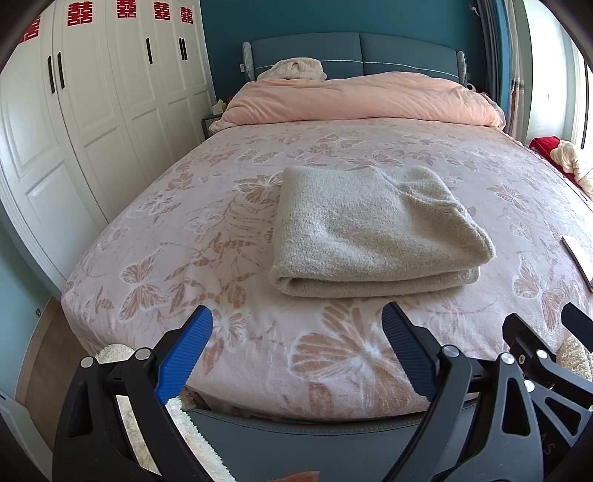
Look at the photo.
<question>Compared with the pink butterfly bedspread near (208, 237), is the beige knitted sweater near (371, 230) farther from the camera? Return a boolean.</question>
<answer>False</answer>
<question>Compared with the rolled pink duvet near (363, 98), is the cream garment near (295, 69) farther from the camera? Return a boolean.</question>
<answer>True</answer>
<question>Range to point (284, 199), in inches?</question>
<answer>About 11.7 inches.</answer>
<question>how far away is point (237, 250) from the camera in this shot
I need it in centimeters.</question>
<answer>About 31.8 centimeters.</answer>
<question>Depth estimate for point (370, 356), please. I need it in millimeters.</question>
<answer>About 192 millimeters.</answer>
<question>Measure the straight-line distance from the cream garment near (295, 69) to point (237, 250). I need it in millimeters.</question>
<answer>About 1514 millimeters.</answer>
